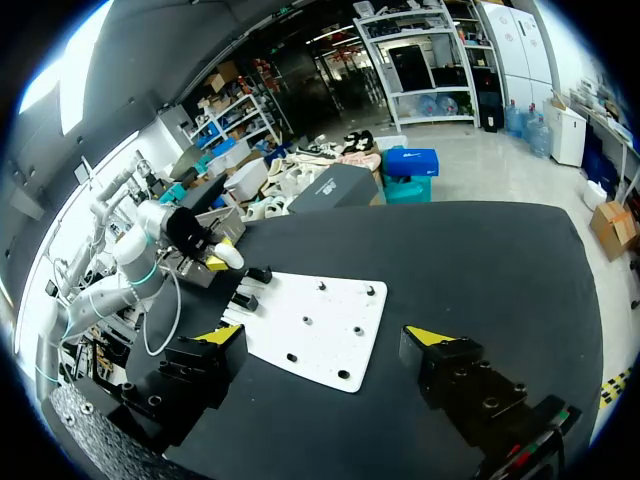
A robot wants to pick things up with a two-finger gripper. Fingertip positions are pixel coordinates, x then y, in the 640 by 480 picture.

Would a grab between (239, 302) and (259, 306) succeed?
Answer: No

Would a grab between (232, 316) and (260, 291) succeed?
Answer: Yes

